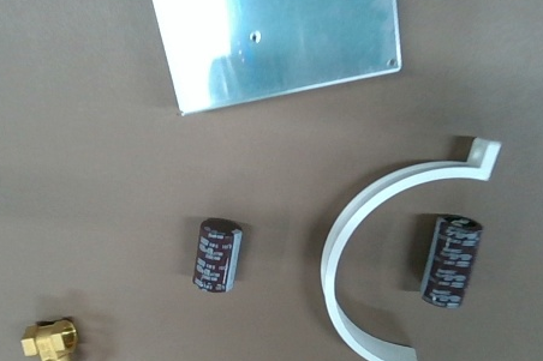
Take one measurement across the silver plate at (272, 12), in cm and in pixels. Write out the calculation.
Physical span ≈ 13.1 cm
Opposite edges: (158, 24), (396, 4)
Apparent span = √((396 - 158)² + (24 - 4)²) = 239 px
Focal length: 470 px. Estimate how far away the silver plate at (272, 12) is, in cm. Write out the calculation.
Depth = focal length · physical span / apparent span = 470 · 13.1 / 239 = 25.8 cm
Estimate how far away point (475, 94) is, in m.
0.305
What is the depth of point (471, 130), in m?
0.313
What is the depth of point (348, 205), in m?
0.330
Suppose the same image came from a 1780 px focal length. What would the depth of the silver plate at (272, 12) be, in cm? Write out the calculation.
Depth = focal length · physical span / apparent span = 1780 · 13.1 / 239 = 97.6 cm
